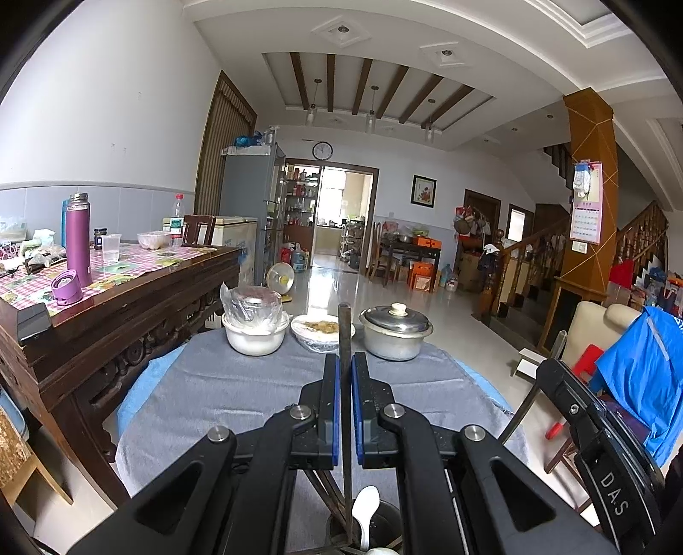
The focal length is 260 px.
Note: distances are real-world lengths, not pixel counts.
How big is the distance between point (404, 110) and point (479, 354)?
352.9 cm

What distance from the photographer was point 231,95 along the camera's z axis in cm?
233.8

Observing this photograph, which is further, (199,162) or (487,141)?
(487,141)

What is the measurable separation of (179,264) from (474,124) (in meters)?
4.10

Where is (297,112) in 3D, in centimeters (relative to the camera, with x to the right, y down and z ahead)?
(-72.7, -300.2, 355.7)

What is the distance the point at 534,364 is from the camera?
1.62 m

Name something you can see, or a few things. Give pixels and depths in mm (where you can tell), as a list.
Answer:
- lidded steel pot (395, 331): 687 mm
- dark chopstick (345, 384)
- tabletop (222, 392): 478 mm
- covered white bowl (255, 337): 611 mm
- dark utensil cup (384, 525)
- white spoon (368, 508): 197 mm

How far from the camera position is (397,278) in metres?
4.76

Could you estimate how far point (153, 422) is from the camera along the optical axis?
13.31 inches

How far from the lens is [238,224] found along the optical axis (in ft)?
6.78

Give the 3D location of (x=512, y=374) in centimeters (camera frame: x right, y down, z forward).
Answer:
(145.7, 69.1, 180.7)

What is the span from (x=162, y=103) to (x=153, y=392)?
211.9 cm

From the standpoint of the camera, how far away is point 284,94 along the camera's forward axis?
9.770 feet

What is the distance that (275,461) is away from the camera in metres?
0.06

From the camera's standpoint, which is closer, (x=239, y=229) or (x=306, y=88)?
(x=239, y=229)

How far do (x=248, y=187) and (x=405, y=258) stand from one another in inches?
116.95

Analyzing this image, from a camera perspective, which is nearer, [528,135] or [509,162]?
[528,135]

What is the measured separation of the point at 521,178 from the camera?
4415mm
